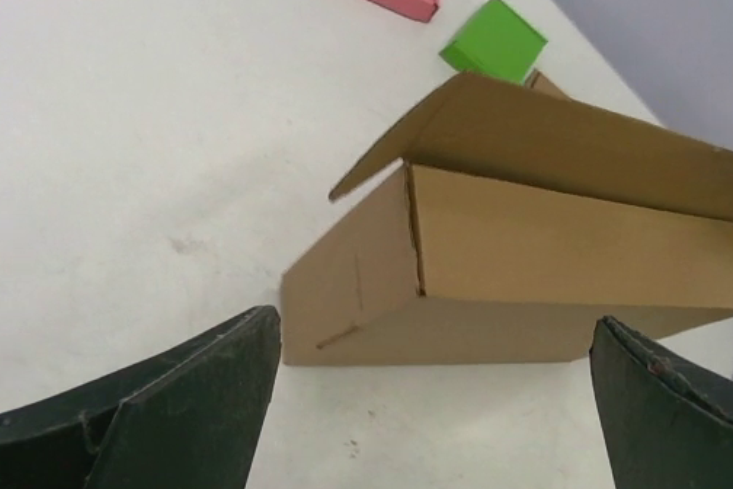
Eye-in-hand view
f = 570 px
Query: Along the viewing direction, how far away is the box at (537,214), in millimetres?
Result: 286 mm
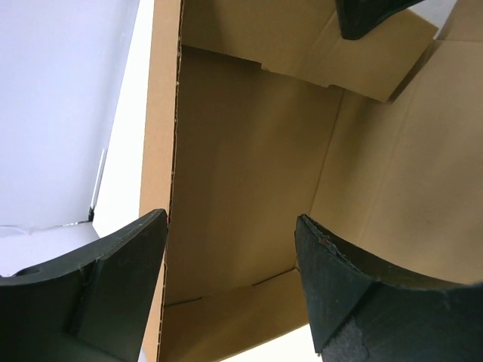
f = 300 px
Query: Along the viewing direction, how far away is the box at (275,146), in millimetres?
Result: 261 mm
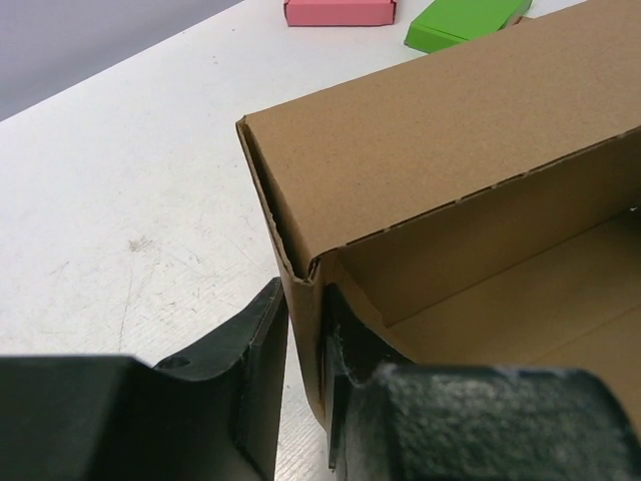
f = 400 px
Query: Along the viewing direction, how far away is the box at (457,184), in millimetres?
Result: 107 mm
